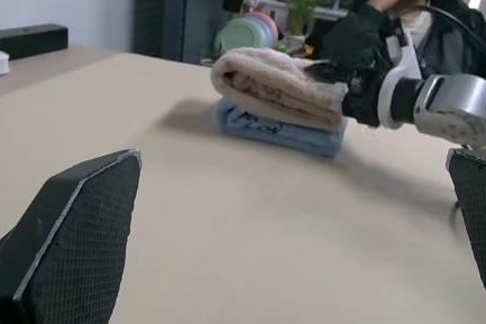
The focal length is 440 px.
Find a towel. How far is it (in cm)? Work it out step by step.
Position in the image: (265, 80)
Edges: (213, 66), (340, 105)
Apparent size = sqrt((340 - 213)^2 + (105 - 66)^2) = 133 px
Physical size: about 14.2 cm
Distance from the camera = focal length * physical size / apparent size = 440 * 14.2 / 133 = 47.0 cm
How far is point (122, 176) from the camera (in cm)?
9.2
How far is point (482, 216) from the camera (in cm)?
8.7
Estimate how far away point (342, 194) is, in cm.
40.8
